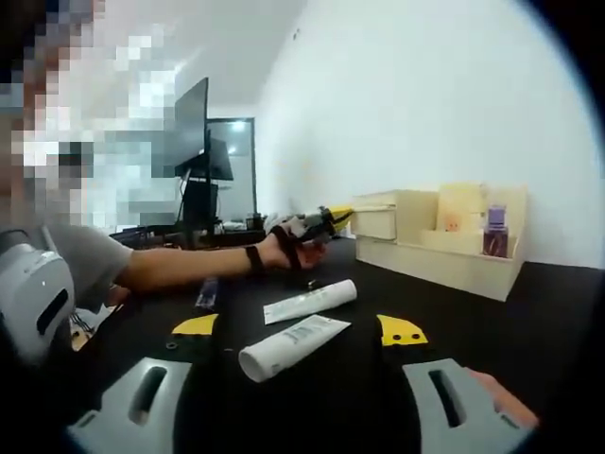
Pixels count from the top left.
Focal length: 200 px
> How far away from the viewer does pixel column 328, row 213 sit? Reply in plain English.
The depth of pixel column 328, row 213 is 39cm.
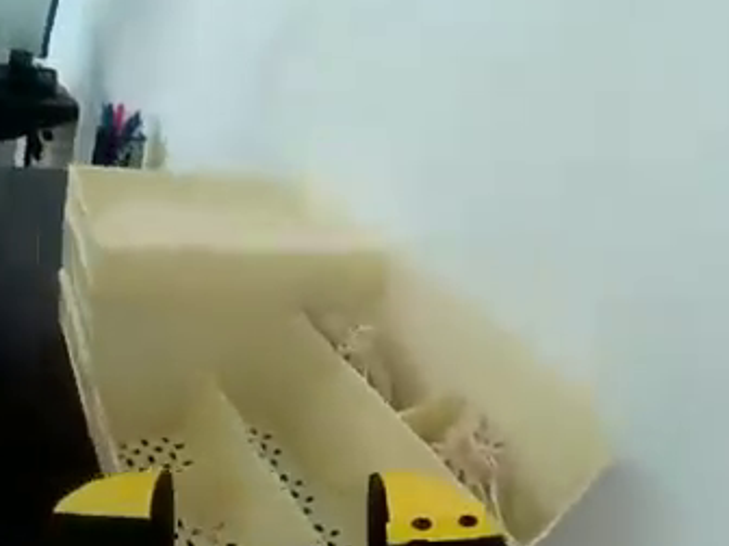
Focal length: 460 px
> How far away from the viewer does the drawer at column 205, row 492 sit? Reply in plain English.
The depth of the drawer at column 205, row 492 is 25cm.
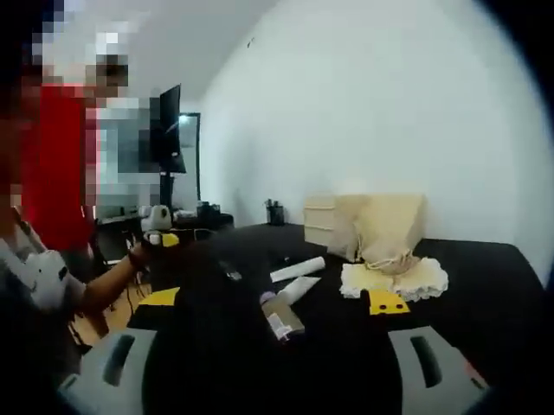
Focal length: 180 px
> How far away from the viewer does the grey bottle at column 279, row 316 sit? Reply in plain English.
The depth of the grey bottle at column 279, row 316 is 18cm.
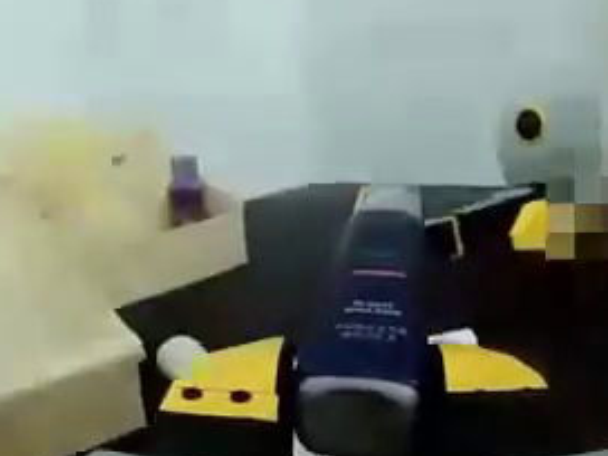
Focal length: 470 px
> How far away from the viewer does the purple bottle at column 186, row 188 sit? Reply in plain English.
The depth of the purple bottle at column 186, row 188 is 44cm.
